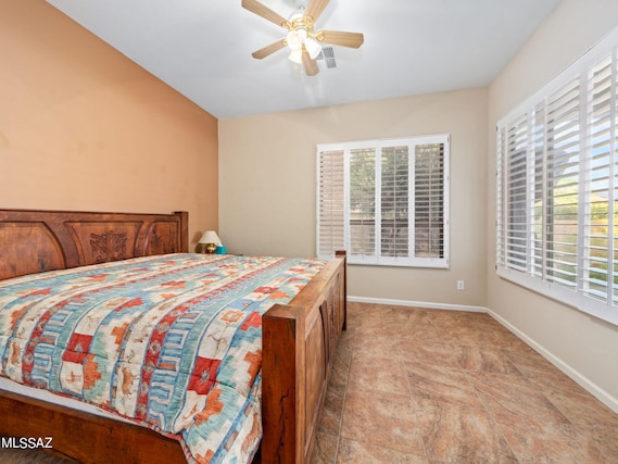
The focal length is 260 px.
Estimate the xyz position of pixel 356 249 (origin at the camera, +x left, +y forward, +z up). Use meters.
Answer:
(-0.67, 3.61, -0.24)

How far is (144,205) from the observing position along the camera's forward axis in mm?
2846

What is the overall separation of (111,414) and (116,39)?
305 cm

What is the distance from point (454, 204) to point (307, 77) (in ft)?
7.79

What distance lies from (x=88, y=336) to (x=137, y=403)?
1.16 ft

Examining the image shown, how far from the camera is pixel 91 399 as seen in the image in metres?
0.99

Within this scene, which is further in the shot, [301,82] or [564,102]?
[301,82]

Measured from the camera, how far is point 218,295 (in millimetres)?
1276

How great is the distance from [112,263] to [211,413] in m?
2.06

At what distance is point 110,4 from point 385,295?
4.00m

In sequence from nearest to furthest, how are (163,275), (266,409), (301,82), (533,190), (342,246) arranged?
1. (266,409)
2. (163,275)
3. (533,190)
4. (301,82)
5. (342,246)

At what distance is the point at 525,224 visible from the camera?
7.90ft

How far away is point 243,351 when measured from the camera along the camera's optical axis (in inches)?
34.7

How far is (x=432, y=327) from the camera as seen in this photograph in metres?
2.74

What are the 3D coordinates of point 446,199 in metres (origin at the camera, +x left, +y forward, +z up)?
(-1.74, 3.27, 0.41)

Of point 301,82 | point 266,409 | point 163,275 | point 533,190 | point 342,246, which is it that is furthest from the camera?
point 342,246

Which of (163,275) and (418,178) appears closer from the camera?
(163,275)

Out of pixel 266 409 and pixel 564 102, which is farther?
pixel 564 102

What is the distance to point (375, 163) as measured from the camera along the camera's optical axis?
3.50 m

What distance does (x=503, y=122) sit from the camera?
9.08 feet

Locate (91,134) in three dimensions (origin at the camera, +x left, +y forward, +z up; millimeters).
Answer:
(1967, 2293, 885)

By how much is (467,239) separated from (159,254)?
3.72 m

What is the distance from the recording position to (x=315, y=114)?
373 centimetres
